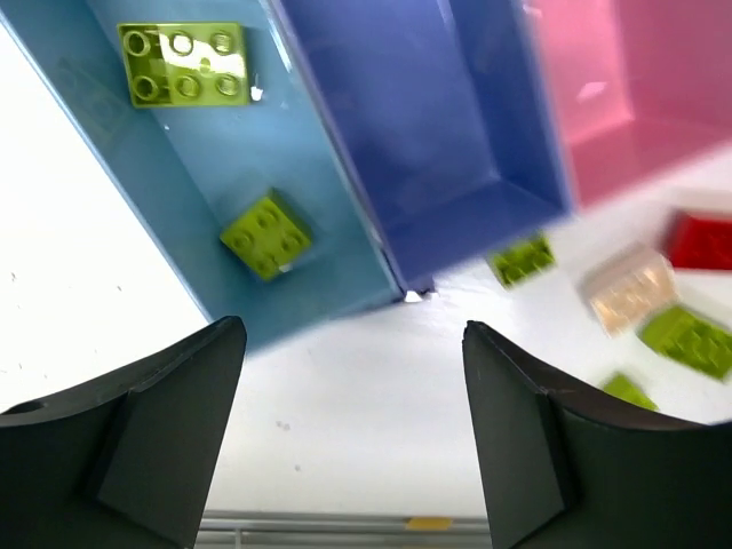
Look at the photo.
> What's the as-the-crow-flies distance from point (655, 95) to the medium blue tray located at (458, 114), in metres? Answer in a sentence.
The distance is about 0.094 m.
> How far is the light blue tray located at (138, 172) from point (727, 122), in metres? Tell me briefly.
About 0.233 m, straight-line.
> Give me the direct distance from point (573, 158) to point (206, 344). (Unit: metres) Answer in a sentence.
It's about 0.190 m.
